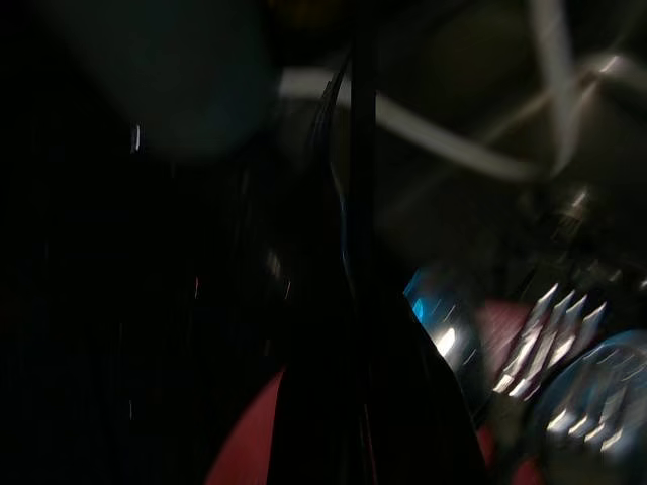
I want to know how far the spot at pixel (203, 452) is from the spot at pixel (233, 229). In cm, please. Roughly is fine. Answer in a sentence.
The 3D distance between the spot at pixel (203, 452) and the spot at pixel (233, 229) comes to 12 centimeters.
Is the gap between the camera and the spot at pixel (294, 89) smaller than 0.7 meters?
yep
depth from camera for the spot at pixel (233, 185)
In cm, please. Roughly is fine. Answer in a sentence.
Looking through the camera, the spot at pixel (233, 185) is about 26 centimeters away.
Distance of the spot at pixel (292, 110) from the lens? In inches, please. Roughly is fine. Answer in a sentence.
The spot at pixel (292, 110) appears at a camera distance of 11 inches.
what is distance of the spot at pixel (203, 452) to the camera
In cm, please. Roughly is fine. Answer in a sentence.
From the lens, the spot at pixel (203, 452) is about 18 centimeters away.
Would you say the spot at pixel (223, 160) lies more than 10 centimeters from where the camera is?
yep
